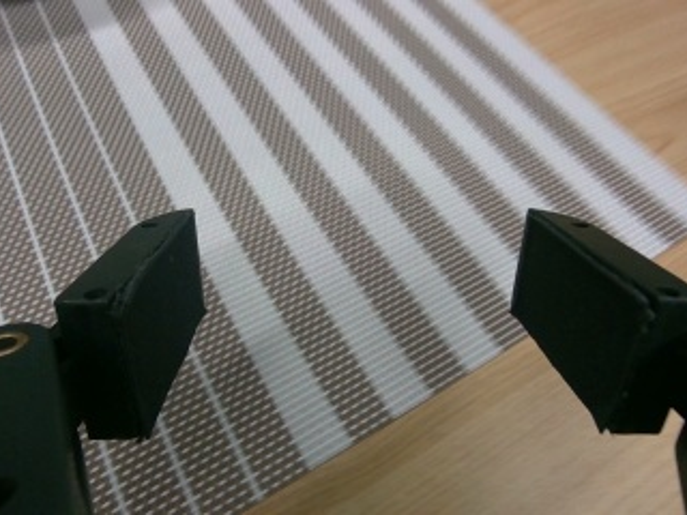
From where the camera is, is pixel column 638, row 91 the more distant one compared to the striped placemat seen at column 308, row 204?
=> Yes.
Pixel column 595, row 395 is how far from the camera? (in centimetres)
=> 8.1 cm.
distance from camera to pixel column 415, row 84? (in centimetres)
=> 17.0 cm.
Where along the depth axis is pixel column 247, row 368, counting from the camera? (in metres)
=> 0.114 m.
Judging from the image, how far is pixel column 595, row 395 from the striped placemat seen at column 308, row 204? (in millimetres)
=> 89 mm.
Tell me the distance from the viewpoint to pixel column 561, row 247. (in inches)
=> 3.5 in.
